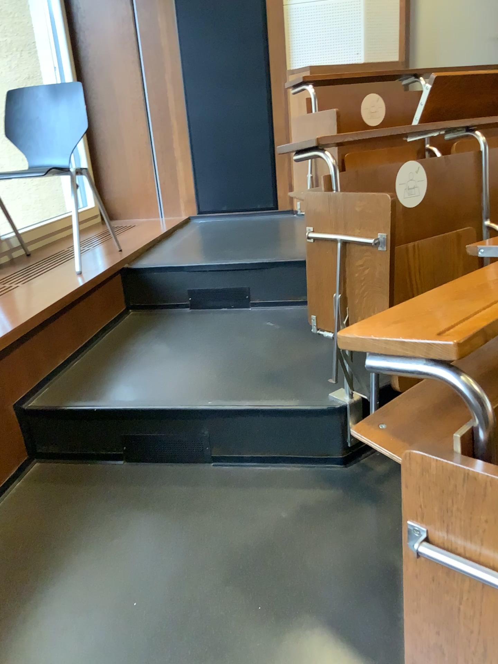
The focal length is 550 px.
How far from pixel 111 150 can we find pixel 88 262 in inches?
56.8

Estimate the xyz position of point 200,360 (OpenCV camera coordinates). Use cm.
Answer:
(-18, 14, 211)

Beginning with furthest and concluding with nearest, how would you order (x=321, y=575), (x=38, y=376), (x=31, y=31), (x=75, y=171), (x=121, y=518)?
(x=31, y=31)
(x=75, y=171)
(x=38, y=376)
(x=121, y=518)
(x=321, y=575)

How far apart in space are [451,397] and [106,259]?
223 cm

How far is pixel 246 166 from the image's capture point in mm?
3721

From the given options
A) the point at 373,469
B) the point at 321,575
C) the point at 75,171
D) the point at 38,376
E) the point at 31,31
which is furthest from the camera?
the point at 31,31

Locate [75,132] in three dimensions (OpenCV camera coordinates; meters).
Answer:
(-0.76, -0.85, 2.43)

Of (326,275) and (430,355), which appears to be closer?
(430,355)

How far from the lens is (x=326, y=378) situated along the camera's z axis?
1.83 meters

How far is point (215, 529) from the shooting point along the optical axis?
59.9 inches

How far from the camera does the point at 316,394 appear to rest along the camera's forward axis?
178 centimetres

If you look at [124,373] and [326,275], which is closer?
[326,275]

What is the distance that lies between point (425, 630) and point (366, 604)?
1.83ft

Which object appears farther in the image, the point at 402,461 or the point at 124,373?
the point at 124,373

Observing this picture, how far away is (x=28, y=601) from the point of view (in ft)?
4.35

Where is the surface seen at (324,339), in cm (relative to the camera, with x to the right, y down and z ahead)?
(28, 5, 201)

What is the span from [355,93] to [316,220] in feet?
4.40

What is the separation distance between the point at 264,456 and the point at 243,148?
2.48 m

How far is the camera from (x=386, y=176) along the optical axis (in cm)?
171

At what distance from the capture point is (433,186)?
183 cm

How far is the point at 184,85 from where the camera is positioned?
3.60 metres

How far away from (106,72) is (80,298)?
2060 millimetres

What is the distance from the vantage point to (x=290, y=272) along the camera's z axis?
2621 millimetres
